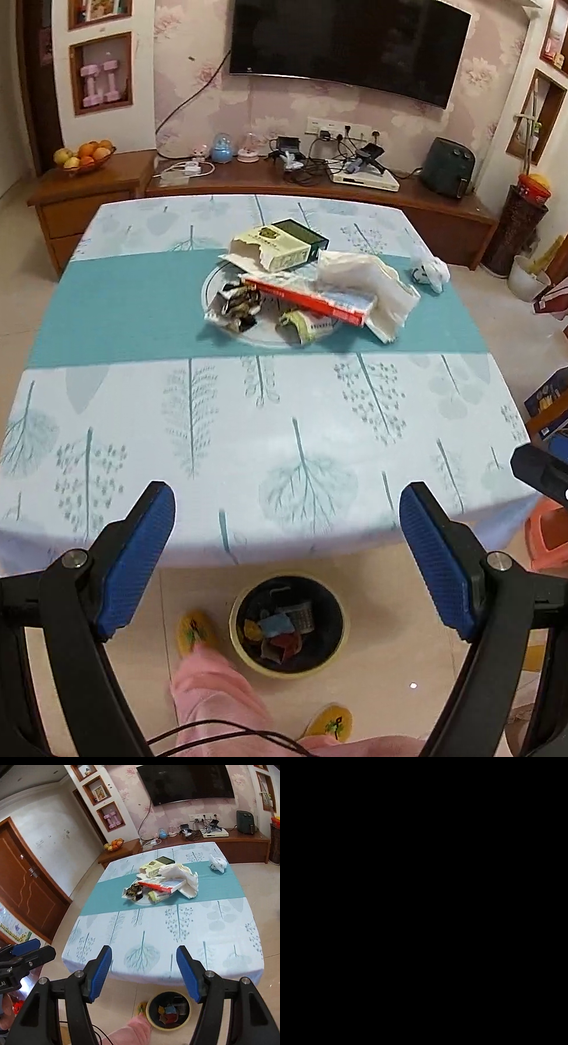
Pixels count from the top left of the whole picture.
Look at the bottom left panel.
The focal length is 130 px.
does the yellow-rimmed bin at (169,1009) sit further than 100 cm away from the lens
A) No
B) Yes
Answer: A)
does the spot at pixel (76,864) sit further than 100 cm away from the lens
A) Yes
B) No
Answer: A)
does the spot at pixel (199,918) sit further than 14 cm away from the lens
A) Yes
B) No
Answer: A)
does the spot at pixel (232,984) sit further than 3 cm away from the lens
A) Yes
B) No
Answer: A)
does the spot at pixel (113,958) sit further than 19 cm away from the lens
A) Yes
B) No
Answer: A)
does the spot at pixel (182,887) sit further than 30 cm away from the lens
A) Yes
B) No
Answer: A)
